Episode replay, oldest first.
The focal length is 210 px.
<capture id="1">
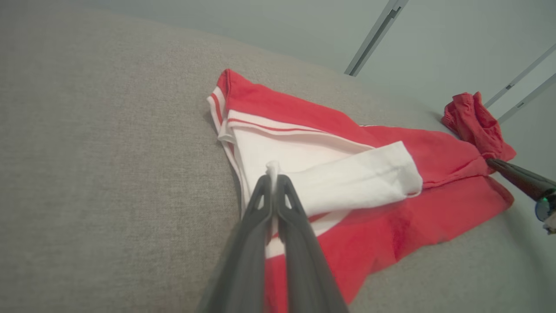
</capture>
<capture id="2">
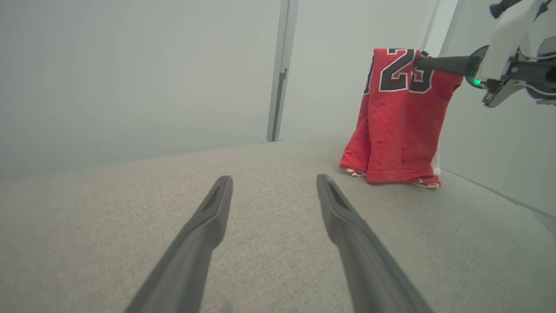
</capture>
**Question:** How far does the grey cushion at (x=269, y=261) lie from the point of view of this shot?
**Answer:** Its depth is about 7.1in.

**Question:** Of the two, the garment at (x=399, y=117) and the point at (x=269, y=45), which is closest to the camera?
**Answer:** The nearer one is the garment at (x=399, y=117).

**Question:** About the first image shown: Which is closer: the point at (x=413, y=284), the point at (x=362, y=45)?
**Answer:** The point at (x=413, y=284) sits closer.

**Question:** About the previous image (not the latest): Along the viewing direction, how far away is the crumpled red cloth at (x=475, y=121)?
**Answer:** Maybe 15.7in.

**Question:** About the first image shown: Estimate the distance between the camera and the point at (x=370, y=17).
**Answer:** Depth: 25.1in.

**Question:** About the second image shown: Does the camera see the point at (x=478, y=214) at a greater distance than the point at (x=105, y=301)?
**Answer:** yes

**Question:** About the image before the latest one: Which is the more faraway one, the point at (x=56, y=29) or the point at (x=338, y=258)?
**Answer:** Probably the point at (x=56, y=29).

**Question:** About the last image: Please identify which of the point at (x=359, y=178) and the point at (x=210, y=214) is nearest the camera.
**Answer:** The nearer one is the point at (x=210, y=214).

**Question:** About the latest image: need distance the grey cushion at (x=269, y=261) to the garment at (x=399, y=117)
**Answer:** Best guess: 11.4in.

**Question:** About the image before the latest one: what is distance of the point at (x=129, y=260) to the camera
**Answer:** 3.8in from the camera.

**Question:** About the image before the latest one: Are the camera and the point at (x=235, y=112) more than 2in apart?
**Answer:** yes

